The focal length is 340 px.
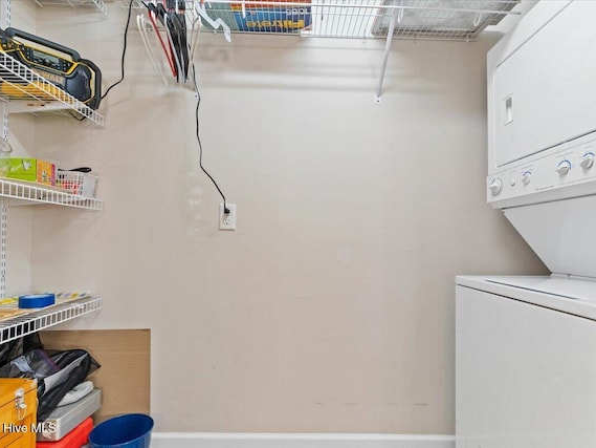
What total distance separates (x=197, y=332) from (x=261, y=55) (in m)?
1.23

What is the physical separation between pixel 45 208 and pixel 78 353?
625mm

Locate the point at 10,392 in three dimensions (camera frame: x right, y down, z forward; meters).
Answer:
(-0.84, 0.49, 1.00)

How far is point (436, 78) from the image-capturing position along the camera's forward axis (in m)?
1.53

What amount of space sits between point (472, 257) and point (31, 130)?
77.9 inches

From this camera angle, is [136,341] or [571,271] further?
[136,341]

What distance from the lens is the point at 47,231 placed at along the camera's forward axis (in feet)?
4.80

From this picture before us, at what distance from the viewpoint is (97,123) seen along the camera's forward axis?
145 cm

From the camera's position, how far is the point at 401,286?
1.51 meters

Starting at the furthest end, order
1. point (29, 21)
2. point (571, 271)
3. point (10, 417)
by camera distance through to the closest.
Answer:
point (29, 21), point (571, 271), point (10, 417)

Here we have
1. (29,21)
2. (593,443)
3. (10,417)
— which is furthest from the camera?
(29,21)

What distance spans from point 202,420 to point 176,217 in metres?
0.87

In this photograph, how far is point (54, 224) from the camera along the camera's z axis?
147 cm

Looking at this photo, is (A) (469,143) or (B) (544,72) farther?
(A) (469,143)

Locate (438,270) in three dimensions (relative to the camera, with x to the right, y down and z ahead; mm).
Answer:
(614, 202, 1513)

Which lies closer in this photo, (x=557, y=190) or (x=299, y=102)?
(x=557, y=190)

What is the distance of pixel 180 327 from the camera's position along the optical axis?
58.1 inches

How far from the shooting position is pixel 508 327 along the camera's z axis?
993 mm

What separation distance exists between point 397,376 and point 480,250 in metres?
0.66

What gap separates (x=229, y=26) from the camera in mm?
1459

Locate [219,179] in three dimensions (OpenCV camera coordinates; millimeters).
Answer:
(-342, -191, 1496)

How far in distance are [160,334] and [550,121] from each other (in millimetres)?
1630

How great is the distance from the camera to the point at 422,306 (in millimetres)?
1507
